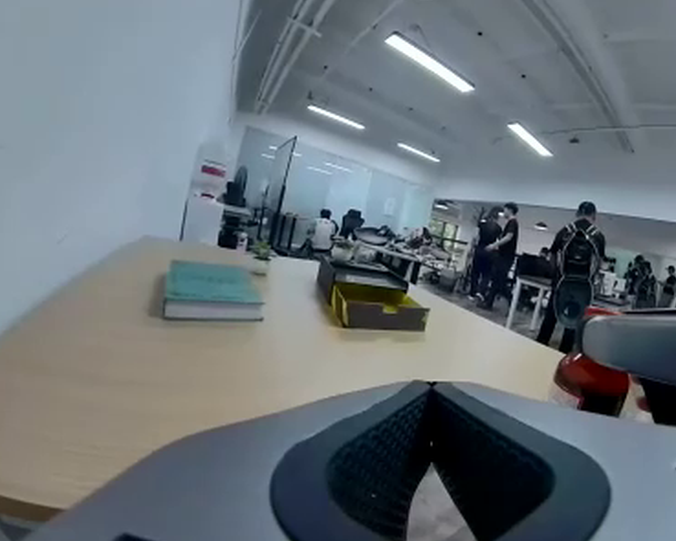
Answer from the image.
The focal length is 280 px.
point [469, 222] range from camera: 5218 millimetres.
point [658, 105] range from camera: 1633 millimetres.
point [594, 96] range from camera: 2178 millimetres.
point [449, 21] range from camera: 2440 millimetres.
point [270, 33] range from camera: 3492 millimetres.
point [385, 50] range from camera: 3551 millimetres.
